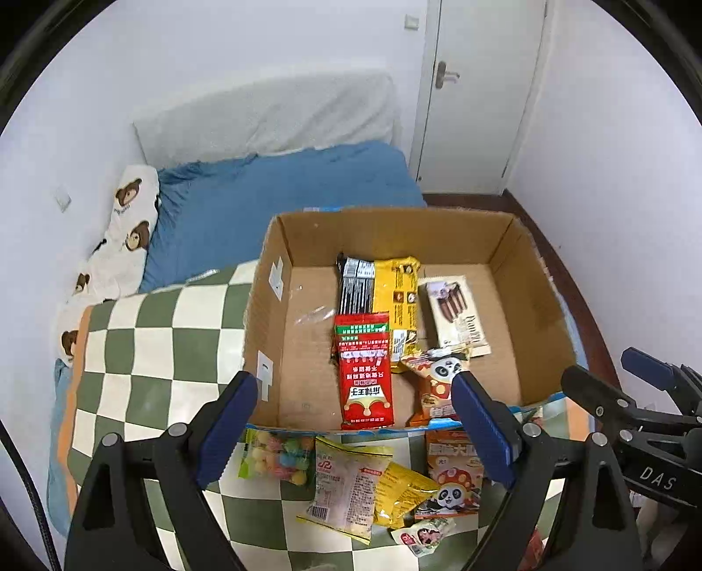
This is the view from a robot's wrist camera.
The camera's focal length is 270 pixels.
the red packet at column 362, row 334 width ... 55 millimeters.
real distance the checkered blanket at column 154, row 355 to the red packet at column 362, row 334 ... 295 millimeters.
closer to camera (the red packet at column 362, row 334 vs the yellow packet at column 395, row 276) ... The red packet.
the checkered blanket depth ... 298 millimeters.
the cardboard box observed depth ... 368 millimeters.
